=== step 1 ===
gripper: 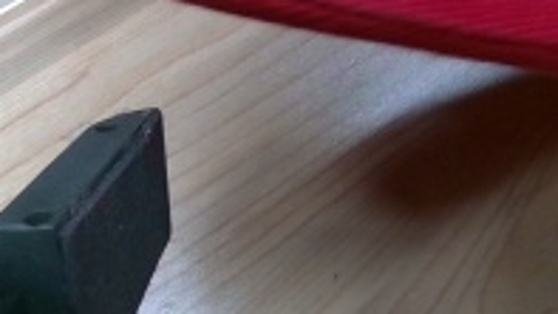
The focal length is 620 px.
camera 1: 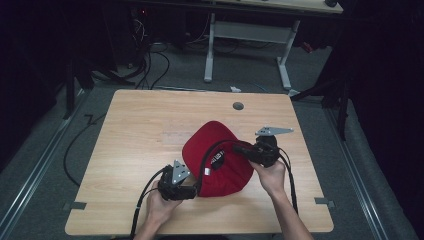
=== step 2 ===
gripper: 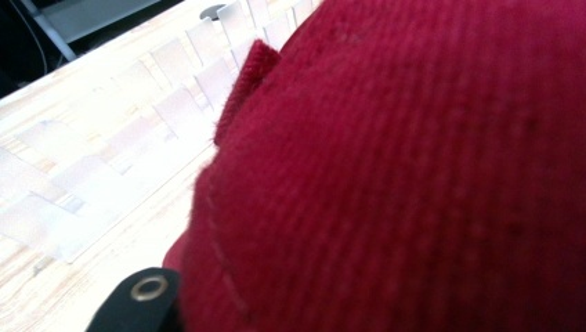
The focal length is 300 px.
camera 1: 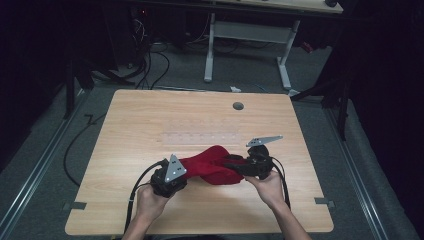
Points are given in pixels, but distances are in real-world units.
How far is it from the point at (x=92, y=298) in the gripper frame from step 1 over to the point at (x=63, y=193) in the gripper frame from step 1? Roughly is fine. 14 mm
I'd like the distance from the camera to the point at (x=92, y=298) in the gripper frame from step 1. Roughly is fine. 79 mm
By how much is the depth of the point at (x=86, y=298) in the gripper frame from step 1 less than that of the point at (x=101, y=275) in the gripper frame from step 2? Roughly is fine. 130 mm
